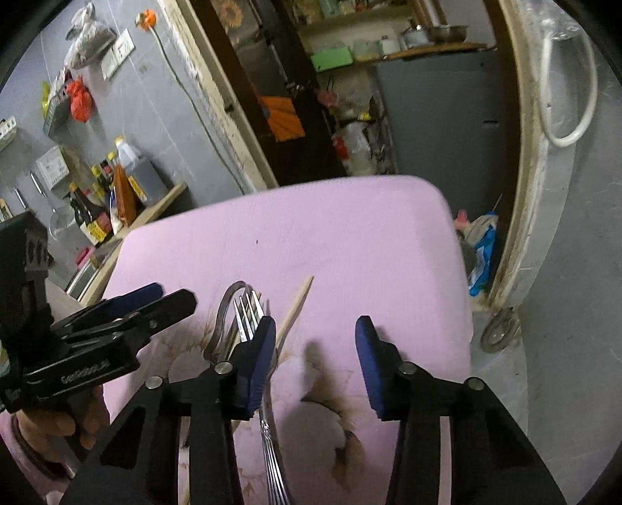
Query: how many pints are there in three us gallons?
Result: there are 24 pints in three us gallons.
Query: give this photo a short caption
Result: robot gripper over a pink table
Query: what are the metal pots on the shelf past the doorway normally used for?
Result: they're normally used for cooking food.
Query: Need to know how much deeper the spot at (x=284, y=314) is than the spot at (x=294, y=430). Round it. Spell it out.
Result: Six centimetres.
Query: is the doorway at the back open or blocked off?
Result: open
